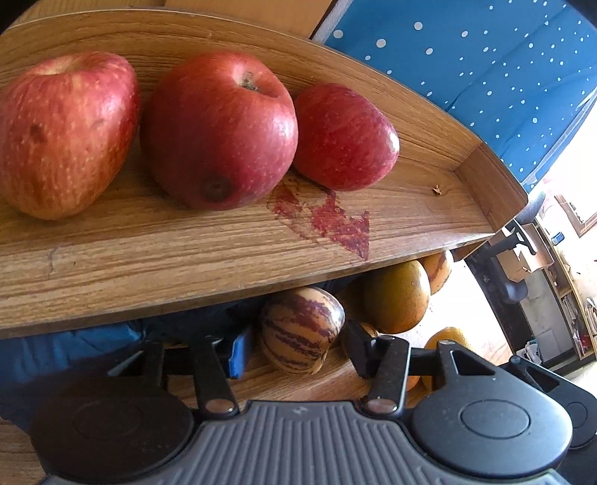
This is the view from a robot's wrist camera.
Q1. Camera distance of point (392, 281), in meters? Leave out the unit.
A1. 0.191

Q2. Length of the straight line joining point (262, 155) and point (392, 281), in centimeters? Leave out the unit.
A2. 13.6

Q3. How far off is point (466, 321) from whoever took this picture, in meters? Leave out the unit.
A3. 0.283

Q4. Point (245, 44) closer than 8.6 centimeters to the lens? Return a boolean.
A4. false

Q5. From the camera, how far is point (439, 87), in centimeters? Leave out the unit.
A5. 20.5

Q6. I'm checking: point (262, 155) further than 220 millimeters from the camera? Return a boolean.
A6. false

